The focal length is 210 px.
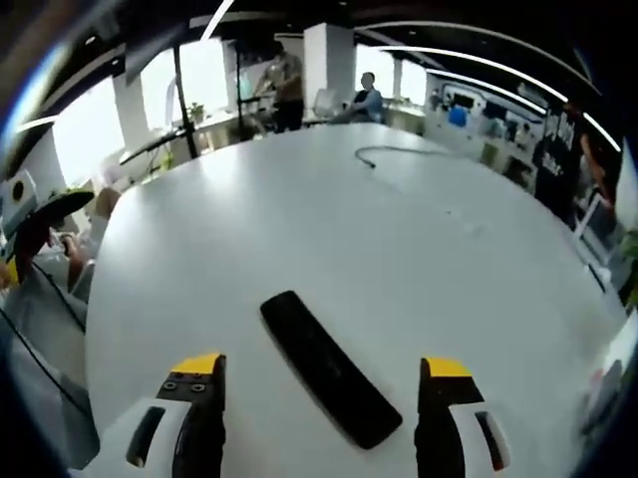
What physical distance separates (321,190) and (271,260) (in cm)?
17.2

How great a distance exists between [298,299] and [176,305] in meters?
0.137

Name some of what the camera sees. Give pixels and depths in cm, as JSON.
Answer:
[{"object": "long black remote control", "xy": [329, 368], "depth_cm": 14.0}, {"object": "white table", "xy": [299, 229], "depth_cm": 27.0}]

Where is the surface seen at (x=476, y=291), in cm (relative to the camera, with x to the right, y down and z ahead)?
(18.2, 4.2, 19.7)

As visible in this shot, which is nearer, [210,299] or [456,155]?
[210,299]

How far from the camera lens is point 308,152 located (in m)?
0.499

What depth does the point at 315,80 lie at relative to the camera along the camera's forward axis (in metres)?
2.715

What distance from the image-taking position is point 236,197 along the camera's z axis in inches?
13.28

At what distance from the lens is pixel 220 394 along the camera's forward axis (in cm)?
7.1

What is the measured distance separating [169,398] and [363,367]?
0.139 m

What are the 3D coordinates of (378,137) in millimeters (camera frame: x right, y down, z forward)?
(204, -428, 654)

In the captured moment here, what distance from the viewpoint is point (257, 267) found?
22.5cm

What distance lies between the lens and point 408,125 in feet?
7.439

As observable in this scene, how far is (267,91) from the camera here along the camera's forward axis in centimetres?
165.2

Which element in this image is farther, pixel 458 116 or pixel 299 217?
pixel 458 116

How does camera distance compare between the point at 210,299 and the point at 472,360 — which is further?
the point at 210,299

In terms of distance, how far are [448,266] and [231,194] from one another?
1.190 ft

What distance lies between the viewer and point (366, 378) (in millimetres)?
136
